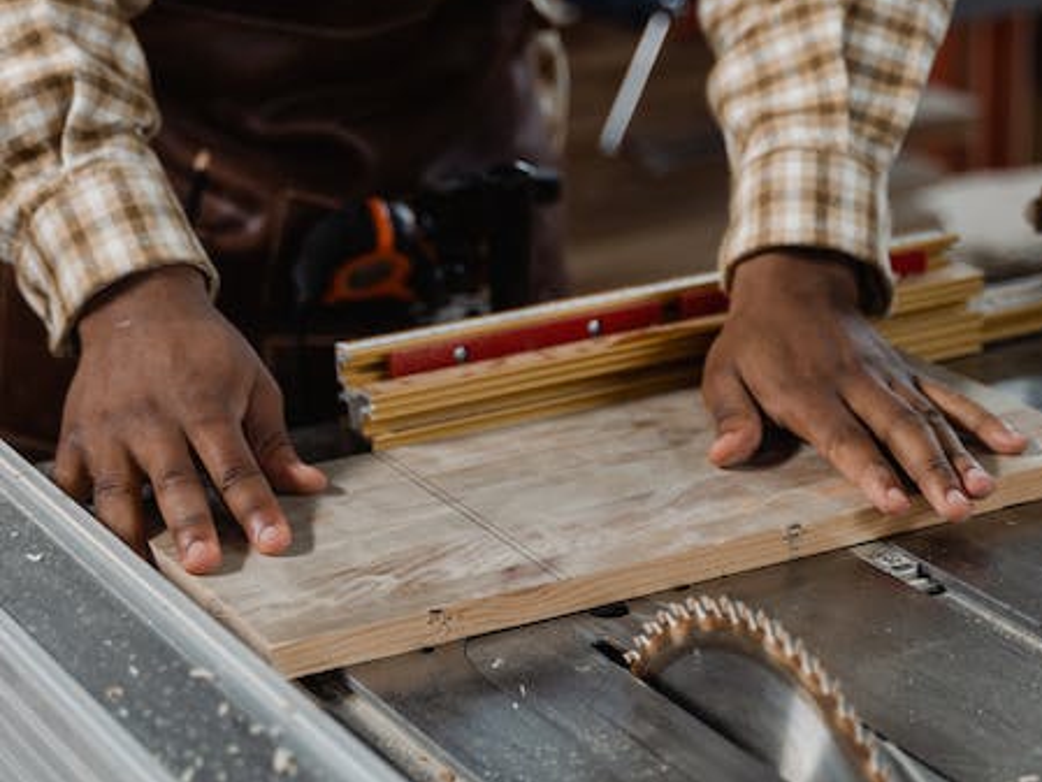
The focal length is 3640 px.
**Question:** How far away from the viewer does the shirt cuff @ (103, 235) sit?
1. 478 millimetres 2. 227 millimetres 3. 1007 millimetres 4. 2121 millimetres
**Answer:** 4. 2121 millimetres

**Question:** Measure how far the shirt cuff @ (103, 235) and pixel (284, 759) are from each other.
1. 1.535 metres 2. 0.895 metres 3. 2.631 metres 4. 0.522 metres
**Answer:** 4. 0.522 metres

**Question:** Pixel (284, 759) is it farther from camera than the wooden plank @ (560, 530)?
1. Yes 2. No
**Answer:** 2. No

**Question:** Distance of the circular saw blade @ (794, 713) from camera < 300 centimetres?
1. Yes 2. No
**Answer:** 1. Yes

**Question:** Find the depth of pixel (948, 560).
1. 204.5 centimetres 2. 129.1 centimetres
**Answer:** 1. 204.5 centimetres

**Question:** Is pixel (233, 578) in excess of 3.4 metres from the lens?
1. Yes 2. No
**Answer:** 2. No

